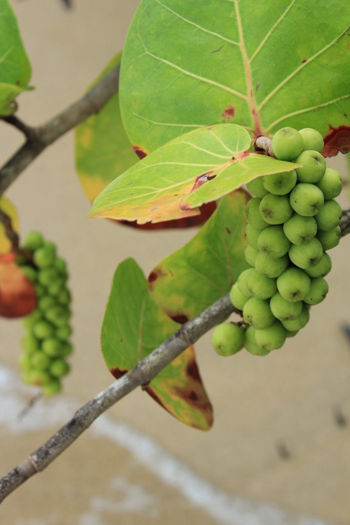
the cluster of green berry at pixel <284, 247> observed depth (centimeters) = 41.7
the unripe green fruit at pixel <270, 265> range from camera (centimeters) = 42.8
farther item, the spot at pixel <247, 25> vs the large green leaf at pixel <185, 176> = spot at pixel <247, 25>
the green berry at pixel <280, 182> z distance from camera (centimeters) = 39.2
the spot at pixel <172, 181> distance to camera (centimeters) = 38.8
